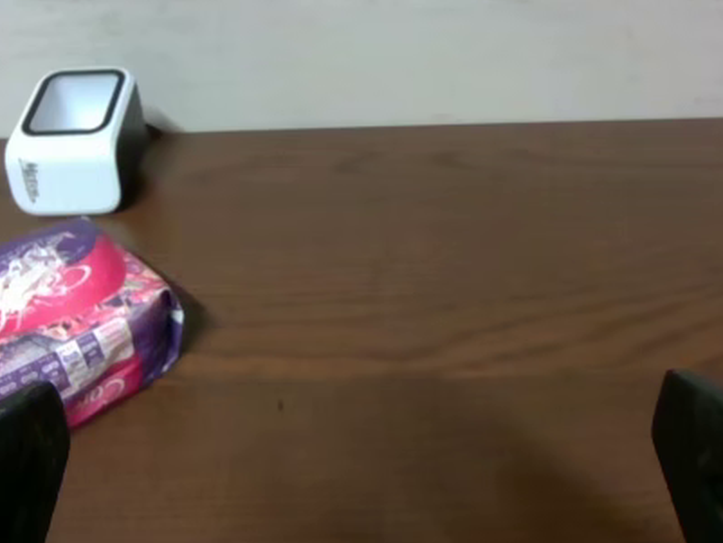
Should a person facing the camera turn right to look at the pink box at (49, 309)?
yes
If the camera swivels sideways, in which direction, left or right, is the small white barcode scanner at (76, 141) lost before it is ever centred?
right
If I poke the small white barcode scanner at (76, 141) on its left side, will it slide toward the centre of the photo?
yes
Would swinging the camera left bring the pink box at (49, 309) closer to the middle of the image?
yes
